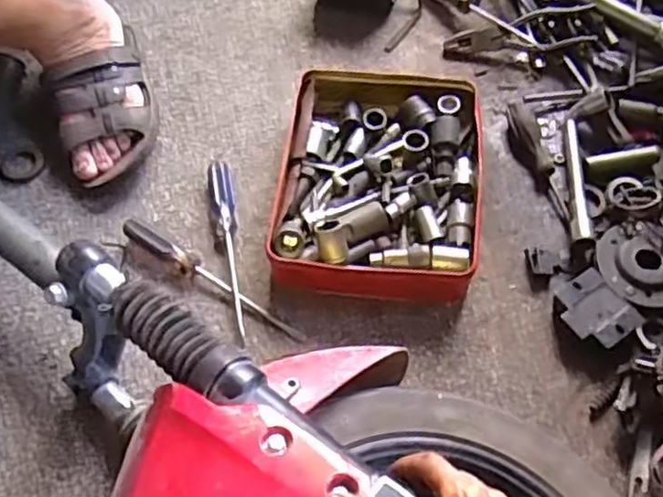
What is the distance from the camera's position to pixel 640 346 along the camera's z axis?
26.44 inches

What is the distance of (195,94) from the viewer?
0.866 metres

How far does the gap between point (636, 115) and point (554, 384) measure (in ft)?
1.118

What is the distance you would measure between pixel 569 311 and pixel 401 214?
0.202m

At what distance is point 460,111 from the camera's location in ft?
2.570

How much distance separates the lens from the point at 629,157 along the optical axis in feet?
2.493

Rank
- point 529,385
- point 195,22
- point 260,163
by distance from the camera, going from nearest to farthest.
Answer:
point 529,385
point 260,163
point 195,22

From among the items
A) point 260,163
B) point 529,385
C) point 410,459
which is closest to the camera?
point 410,459

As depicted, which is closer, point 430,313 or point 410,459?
point 410,459

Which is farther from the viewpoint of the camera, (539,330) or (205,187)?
(205,187)

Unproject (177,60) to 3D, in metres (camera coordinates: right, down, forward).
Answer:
(-0.197, -0.242, 0.892)

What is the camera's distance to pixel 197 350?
19.66 inches

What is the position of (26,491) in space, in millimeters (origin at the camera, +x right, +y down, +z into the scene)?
(-275, 220, 636)

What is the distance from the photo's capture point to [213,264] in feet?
2.439

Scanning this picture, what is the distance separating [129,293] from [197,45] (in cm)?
48.5

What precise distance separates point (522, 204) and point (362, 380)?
1.046ft

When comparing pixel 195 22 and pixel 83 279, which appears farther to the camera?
pixel 195 22

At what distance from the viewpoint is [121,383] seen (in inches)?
26.45

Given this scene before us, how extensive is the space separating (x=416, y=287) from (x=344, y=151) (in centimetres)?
18.5

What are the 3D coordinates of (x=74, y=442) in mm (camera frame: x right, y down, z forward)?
(-240, 182, 654)

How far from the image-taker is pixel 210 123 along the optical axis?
2.762ft

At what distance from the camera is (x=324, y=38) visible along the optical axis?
90.2cm

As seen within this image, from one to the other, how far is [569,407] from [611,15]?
48.8cm
